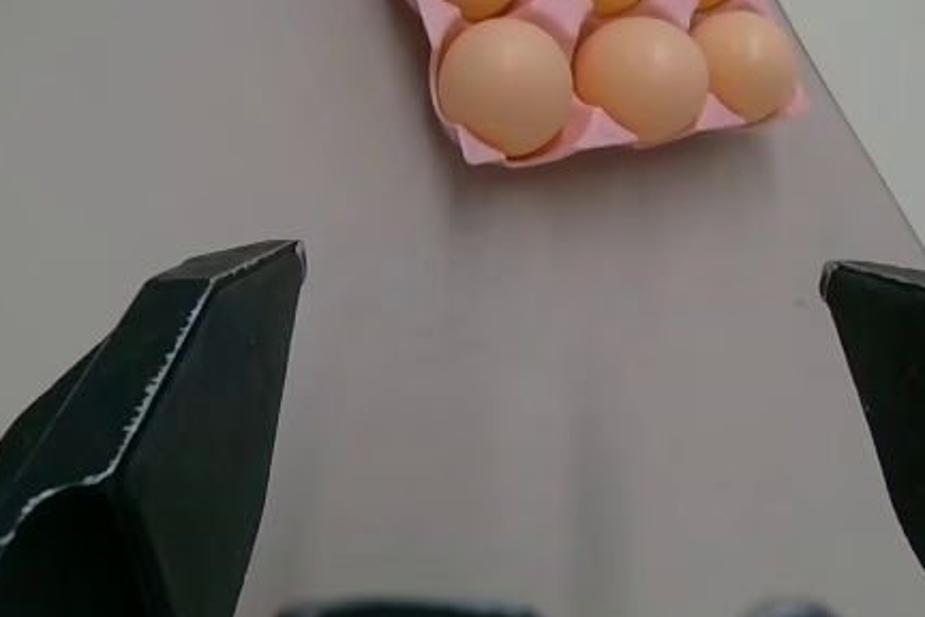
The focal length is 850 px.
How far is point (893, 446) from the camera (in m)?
0.09
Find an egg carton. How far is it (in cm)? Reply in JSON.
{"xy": [544, 1], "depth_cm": 25.9}
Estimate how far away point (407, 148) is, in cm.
25.3
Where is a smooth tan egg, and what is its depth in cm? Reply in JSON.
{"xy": [639, 69], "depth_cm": 25.5}
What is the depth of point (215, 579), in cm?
7.2
